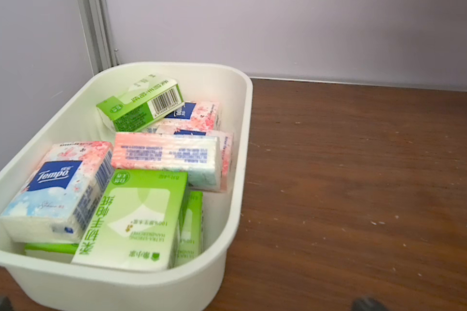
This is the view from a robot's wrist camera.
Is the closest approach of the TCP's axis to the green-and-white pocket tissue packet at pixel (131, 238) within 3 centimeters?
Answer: no
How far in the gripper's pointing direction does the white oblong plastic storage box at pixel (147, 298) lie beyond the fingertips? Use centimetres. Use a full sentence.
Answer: Measured along the approach axis, the fingertips are short of the white oblong plastic storage box at pixel (147, 298) by 5.5 centimeters.
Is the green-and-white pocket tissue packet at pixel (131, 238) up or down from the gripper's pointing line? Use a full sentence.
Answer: In the gripper frame, pointing straight at the green-and-white pocket tissue packet at pixel (131, 238) requires the gripper to move down.
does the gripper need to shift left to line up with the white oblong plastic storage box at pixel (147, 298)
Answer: yes
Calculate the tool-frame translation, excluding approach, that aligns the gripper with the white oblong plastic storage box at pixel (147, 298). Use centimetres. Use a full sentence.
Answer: To line the gripper up with the white oblong plastic storage box at pixel (147, 298) in its own frame, it should move 2.2 centimeters to the left and 7.3 centimeters down.
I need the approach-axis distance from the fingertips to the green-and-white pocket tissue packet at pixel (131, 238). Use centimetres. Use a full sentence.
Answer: The green-and-white pocket tissue packet at pixel (131, 238) lies ahead of the gripper tips, along the gripper axis, by 7.5 centimeters.
